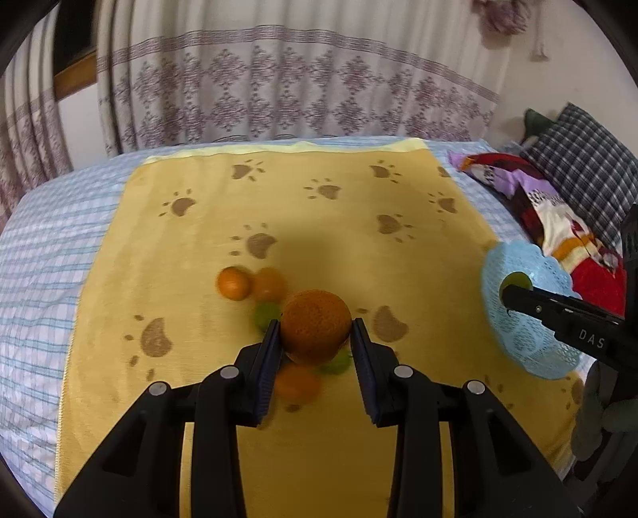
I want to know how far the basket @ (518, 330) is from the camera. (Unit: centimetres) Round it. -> I'd say 24 cm.
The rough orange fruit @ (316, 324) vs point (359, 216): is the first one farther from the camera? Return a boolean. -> False
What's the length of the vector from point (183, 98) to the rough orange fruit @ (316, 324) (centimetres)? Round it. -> Straight line: 76 cm.
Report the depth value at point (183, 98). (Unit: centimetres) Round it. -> Approximately 51 cm.
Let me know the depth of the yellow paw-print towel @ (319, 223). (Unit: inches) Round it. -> It's about 14 in away.
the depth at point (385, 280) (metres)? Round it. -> The camera is 0.29 m from point (385, 280).
